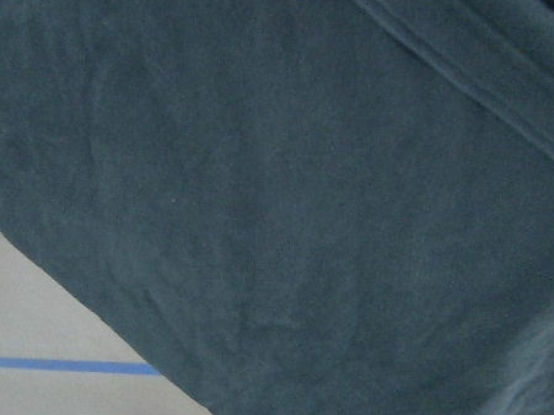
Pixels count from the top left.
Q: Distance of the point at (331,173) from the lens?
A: around 29.2 cm
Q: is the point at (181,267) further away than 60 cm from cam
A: no
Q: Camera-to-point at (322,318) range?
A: around 33.0 cm
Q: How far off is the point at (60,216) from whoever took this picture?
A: around 36.7 cm
